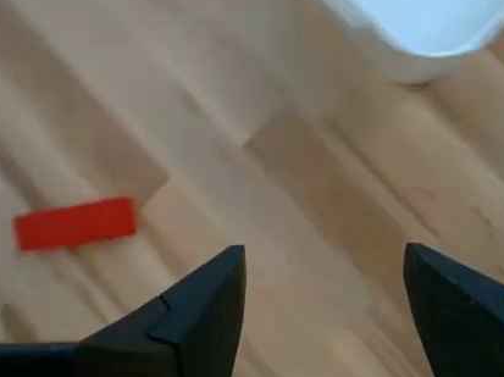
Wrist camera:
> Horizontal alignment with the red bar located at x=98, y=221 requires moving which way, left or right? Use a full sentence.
The side of the gripper that the red bar located at x=98, y=221 is on is the left.
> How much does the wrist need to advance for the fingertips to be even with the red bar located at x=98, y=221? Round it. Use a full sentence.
The forward distance from the fingertips along the gripper's axis to the red bar located at x=98, y=221 is 13 cm.
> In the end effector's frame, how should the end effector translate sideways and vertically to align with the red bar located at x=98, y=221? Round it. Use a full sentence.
To line the gripper up with the red bar located at x=98, y=221 in its own frame, it should move 13 cm to the left and 5 cm down.
